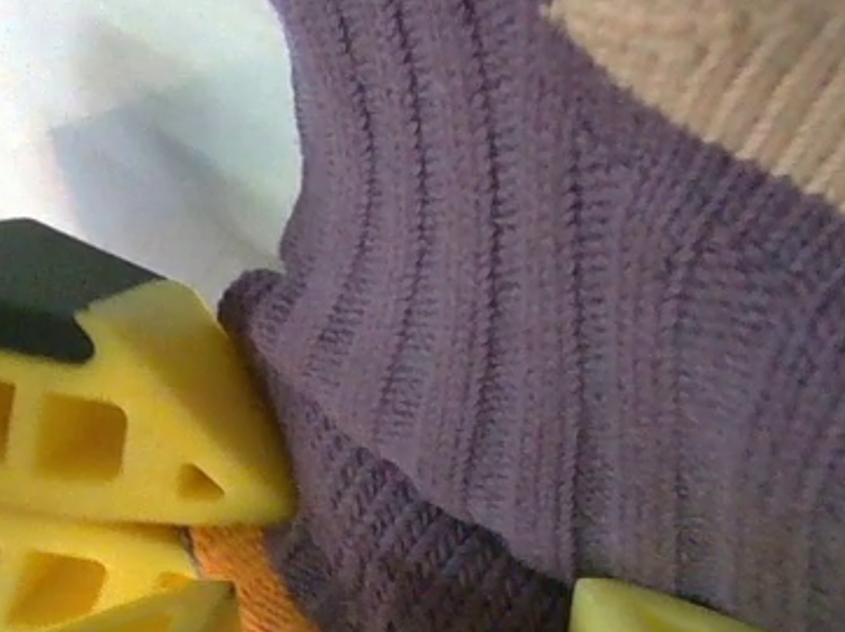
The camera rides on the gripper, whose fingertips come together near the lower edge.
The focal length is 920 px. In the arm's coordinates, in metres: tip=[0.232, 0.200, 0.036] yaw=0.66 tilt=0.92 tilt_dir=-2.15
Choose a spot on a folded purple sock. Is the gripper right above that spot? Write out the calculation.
Folded purple sock: pixel (703, 206)
Where the gripper would land: (426, 612)
Offset right in the picture ≈ 0.008 m
Offset up in the picture ≈ 0.048 m
Picture right, in the arm's axes = (cos(yaw), sin(yaw)) = (cos(0.66), sin(0.66)) = (0.790, 0.613)
Picture up, in the arm's axes = (-sin(yaw), cos(yaw)) = (-0.613, 0.790)
Move = offset right × picture right + offset up × picture up = 0.008 × (0.790, 0.613) + 0.048 × (-0.613, 0.790) = (-0.023, 0.043) m
Target = tip + move = (0.232, 0.200) + (-0.023, 0.043) = (0.209, 0.243) m
Distance to move = √((-0.023)² + 0.043²) = 0.049 m
Lined up (within 0.02 m)? 0.049 ≥ 0.02, so no
